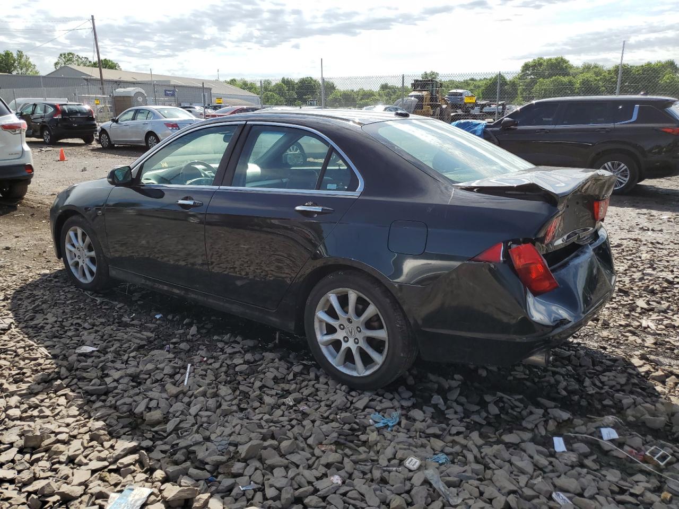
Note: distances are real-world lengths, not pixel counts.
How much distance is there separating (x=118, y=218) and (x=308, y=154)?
1.95m

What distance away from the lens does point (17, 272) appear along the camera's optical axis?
5688 millimetres

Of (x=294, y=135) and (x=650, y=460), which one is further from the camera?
(x=294, y=135)

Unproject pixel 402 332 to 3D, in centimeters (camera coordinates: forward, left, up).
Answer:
(309, -35, -43)

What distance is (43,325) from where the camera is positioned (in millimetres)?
4375

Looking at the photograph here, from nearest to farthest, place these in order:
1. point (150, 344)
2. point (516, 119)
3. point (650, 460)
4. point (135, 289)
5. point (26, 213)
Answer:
point (650, 460)
point (150, 344)
point (135, 289)
point (26, 213)
point (516, 119)

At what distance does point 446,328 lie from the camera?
2953mm

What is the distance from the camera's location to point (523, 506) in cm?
241

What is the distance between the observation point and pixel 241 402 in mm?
3309

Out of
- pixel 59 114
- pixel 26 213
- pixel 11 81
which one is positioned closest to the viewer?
pixel 26 213

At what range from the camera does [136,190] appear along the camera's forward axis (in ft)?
14.7

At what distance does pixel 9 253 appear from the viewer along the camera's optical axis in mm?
6387

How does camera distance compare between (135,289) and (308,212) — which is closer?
(308,212)

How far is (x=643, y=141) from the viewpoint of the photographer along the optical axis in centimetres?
953

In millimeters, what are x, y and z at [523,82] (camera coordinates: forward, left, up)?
(17375, -5760, 5395)

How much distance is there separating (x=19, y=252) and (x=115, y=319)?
2741 mm

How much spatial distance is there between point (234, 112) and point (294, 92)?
6189 mm

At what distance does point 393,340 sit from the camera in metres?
3.12

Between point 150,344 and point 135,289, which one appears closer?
point 150,344

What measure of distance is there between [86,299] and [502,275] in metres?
3.75

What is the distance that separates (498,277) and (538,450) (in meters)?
0.89

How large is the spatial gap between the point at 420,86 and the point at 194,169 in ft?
54.2

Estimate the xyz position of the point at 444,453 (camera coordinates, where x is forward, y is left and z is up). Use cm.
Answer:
(279, -53, -100)
